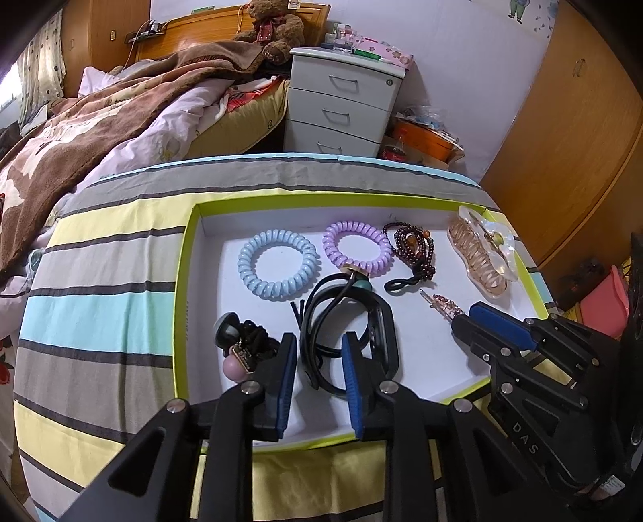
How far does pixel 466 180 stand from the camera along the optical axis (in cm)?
31.2

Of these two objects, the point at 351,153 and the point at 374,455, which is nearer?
the point at 374,455

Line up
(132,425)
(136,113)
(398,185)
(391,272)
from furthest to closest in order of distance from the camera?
1. (136,113)
2. (398,185)
3. (391,272)
4. (132,425)

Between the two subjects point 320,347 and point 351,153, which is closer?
point 320,347

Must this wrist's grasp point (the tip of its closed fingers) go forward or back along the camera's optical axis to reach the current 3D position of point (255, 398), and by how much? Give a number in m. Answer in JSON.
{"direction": "back", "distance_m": 0.058}

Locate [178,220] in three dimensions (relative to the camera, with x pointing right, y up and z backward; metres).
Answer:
(-0.117, 0.047, -0.180)

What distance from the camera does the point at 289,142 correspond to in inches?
36.05

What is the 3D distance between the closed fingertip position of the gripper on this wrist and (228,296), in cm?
6.4

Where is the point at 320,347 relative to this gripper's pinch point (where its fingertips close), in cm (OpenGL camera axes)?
(0.1, -0.6, -0.7)

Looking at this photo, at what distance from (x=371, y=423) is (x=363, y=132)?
3.101 ft

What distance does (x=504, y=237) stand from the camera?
18.0 cm

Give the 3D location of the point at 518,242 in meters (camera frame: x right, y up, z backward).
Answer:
(0.273, 0.046, -0.253)

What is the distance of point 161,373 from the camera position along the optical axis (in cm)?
11.6

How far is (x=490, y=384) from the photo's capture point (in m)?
0.14

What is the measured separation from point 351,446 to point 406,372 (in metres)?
0.06

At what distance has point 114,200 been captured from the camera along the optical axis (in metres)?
0.18

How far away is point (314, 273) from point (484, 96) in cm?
136.9

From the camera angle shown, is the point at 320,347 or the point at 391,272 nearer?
the point at 320,347

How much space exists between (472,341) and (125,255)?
0.26 m

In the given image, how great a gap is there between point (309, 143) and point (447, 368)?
0.97 m

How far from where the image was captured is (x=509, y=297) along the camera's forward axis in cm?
19.2

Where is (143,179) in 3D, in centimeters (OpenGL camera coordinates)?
(-18.9, 10.5, -20.4)

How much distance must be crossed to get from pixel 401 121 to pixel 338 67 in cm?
42.5

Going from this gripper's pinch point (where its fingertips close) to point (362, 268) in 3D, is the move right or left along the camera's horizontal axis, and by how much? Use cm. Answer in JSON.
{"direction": "right", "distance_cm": 3.0}

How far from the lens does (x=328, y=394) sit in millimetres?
128

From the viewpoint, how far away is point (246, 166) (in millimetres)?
232

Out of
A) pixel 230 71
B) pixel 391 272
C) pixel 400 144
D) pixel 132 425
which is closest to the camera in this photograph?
pixel 132 425
